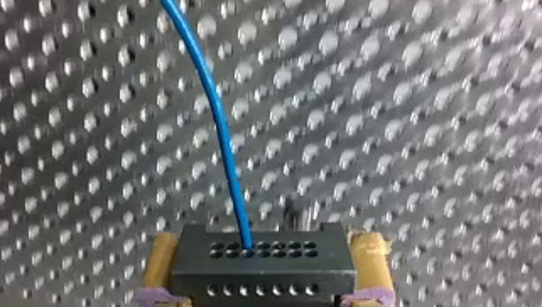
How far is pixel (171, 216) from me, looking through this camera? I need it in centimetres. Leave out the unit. 29.8
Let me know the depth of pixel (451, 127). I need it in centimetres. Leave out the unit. 26.0
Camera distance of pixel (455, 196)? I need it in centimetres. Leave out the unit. 27.4
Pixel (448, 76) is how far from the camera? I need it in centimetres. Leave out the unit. 25.0
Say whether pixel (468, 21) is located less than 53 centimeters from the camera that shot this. Yes.
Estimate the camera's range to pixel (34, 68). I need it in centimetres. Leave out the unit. 27.0
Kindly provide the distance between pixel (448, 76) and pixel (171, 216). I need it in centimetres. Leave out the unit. 16.9
